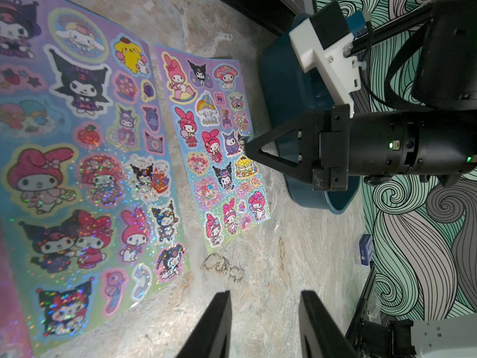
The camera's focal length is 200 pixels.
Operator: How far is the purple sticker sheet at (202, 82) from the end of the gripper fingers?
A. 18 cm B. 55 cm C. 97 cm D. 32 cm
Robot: A. 18 cm
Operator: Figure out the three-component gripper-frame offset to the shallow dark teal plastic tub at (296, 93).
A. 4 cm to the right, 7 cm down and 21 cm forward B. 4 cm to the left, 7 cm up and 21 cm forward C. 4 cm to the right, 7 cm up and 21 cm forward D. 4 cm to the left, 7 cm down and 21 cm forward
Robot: C. 4 cm to the right, 7 cm up and 21 cm forward
